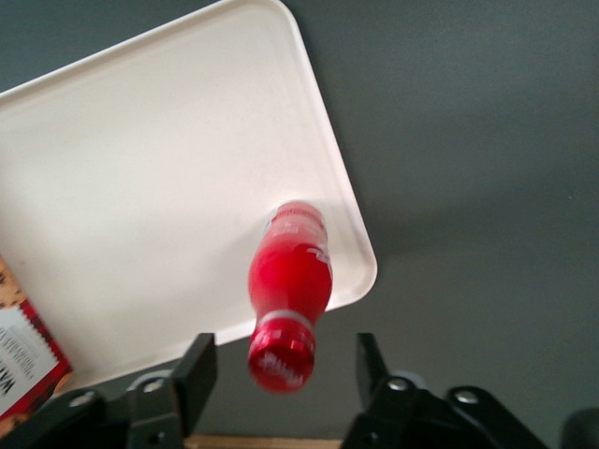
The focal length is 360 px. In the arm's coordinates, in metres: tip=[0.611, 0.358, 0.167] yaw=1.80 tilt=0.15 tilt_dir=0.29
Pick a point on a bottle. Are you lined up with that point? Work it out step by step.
Bottle: pixel (288, 291)
Where the gripper would land: (281, 348)
Gap right in the image ~ 0.003 m
Gap up in the image ~ 0.012 m
Image right, in the arm's axes = (cos(yaw), sin(yaw)) = (cos(1.80), sin(1.80)) = (-0.227, 0.974)
Image up, in the arm's axes = (-sin(yaw), cos(yaw)) = (-0.974, -0.227)
Move = gap right * image right + gap up * image up = 0.003 * (-0.227, 0.974) + 0.012 * (-0.974, -0.227) = (-0.012, 0.000) m
Target = tip + move = (0.611, 0.358) + (-0.012, 0.000) = (0.599, 0.358) m
Length of the move = sqrt((-0.012)**2 + 0.000**2) = 0.012 m
Lined up (within 0.02 m)? 0.012 < 0.02, so yes
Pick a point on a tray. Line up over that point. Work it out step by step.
Tray: pixel (168, 187)
Where the gripper would land: (281, 348)
Gap right in the image ~ -0.104 m
Gap up in the image ~ 0.043 m
Image right, in the arm's axes = (cos(yaw), sin(yaw)) = (cos(1.80), sin(1.80)) = (-0.227, 0.974)
Image up, in the arm's axes = (-sin(yaw), cos(yaw)) = (-0.974, -0.227)
Move = gap right * image right + gap up * image up = -0.104 * (-0.227, 0.974) + 0.043 * (-0.974, -0.227) = (-0.018, -0.111) m
Target = tip + move = (0.611, 0.358) + (-0.018, -0.111) = (0.593, 0.247) m
Length of the move = sqrt((-0.018)**2 + (-0.111)**2) = 0.112 m
Lined up already (within 0.02 m)? 0.112 >= 0.02, so no
